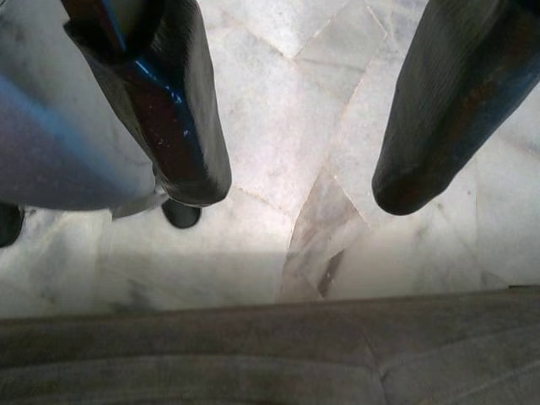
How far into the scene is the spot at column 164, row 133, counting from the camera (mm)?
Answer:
approx. 61 millimetres
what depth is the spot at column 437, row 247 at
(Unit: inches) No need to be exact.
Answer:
approx. 28 inches
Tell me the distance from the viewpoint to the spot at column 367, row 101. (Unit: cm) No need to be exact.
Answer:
approx. 68 centimetres
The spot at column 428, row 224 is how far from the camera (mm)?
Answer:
approx. 708 millimetres
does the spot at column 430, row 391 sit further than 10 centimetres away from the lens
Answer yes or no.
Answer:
yes
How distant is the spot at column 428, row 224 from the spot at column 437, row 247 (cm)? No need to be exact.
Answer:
approx. 5 centimetres
